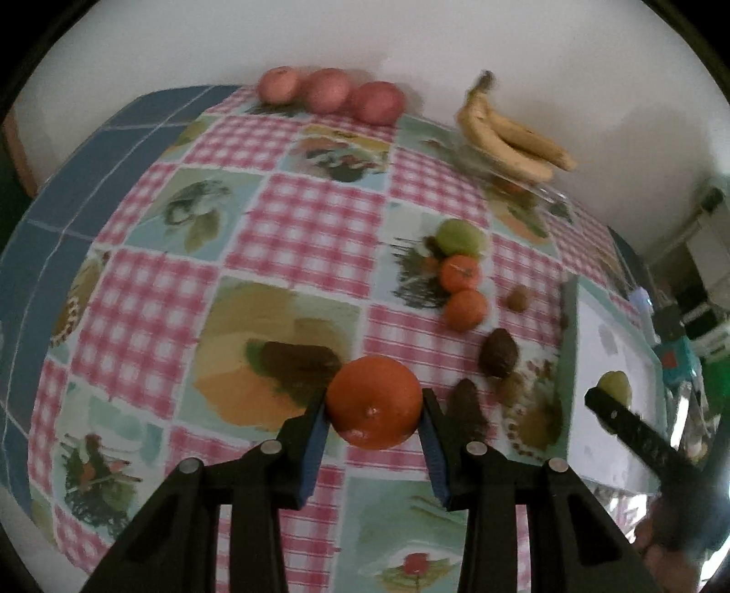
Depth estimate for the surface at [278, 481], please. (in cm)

roughly 6.4 cm

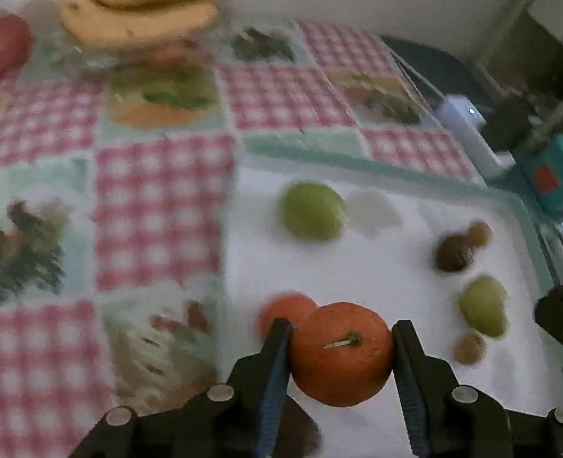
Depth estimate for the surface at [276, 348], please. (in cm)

roughly 9.9 cm

